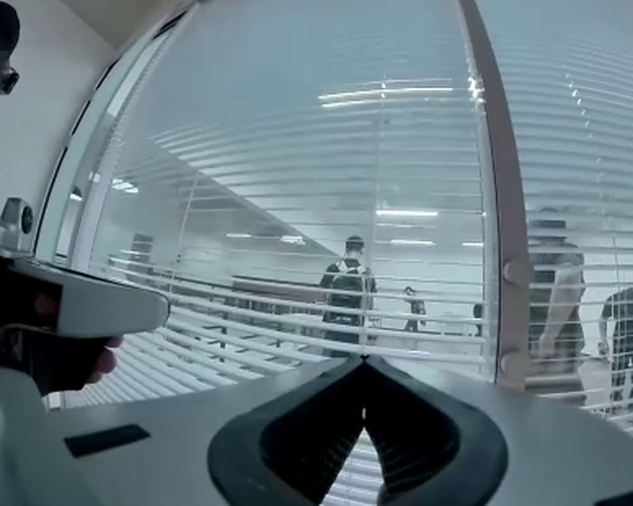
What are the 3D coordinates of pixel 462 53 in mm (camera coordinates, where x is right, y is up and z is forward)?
(227, 328, 282)

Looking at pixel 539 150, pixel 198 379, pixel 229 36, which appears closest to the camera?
pixel 539 150

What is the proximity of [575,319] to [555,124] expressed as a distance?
25.2cm

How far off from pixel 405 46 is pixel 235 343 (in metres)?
0.558

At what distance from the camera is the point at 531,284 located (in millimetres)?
198

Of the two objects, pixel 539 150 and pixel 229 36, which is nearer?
pixel 539 150

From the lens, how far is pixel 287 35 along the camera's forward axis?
0.463 metres

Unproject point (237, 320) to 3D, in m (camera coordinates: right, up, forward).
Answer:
(-0.115, -0.098, 0.355)

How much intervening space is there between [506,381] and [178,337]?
46.2 centimetres

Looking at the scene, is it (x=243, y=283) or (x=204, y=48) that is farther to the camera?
(x=204, y=48)

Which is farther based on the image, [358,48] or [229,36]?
[229,36]

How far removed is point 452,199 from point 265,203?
26.6cm

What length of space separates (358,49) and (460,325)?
486 millimetres

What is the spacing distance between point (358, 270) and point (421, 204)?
0.365 feet

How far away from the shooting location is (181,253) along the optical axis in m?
0.427

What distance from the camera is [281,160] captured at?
37.5cm

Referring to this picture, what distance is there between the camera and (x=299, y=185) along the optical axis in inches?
13.84

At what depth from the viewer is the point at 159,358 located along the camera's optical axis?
15.77 inches

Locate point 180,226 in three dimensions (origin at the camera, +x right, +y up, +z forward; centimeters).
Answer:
(-25.6, 4.7, 44.3)

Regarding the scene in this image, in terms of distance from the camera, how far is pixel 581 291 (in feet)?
0.567

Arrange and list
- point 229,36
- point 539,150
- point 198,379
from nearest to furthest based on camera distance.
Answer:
1. point 539,150
2. point 198,379
3. point 229,36

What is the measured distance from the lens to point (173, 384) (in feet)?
1.228

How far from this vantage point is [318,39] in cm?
41.6
